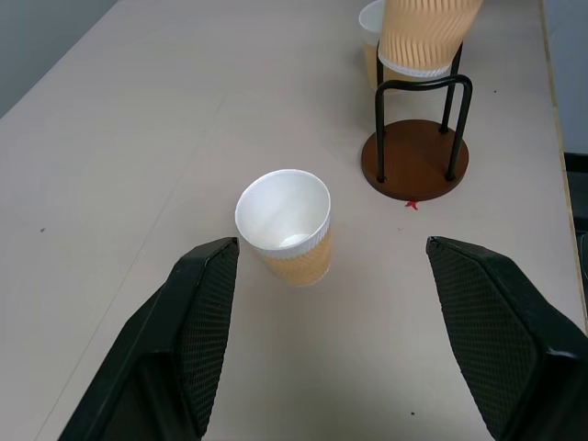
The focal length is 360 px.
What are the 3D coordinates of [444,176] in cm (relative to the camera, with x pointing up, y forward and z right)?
(4.3, 34.4, 14.3)

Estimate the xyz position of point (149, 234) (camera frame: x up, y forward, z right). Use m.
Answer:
(-0.013, 0.373, -0.150)

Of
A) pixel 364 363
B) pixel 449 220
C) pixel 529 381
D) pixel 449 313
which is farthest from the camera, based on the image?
pixel 449 220

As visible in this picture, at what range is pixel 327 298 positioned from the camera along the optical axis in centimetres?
30.5

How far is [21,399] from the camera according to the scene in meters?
0.297

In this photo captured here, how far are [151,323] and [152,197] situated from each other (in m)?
0.365

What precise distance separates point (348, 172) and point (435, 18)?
167mm

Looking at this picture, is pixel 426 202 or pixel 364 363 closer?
pixel 364 363

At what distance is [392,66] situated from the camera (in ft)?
0.917

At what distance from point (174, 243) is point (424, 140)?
276 mm

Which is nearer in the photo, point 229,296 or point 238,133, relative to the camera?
point 229,296

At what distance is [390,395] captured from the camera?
0.257m

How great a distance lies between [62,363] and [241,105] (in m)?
0.342

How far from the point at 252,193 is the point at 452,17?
182 millimetres

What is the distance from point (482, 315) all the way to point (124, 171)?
1.441 feet

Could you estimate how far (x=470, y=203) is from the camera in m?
0.334

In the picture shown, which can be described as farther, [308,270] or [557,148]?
[557,148]

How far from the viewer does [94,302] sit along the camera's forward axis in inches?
13.30

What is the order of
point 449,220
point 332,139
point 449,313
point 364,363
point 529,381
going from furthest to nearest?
point 332,139 → point 449,220 → point 364,363 → point 449,313 → point 529,381

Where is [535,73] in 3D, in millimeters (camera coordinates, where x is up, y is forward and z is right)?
(171, 409, 275)

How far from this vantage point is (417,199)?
343mm

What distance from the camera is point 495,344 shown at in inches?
2.77

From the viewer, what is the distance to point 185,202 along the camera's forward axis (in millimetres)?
390
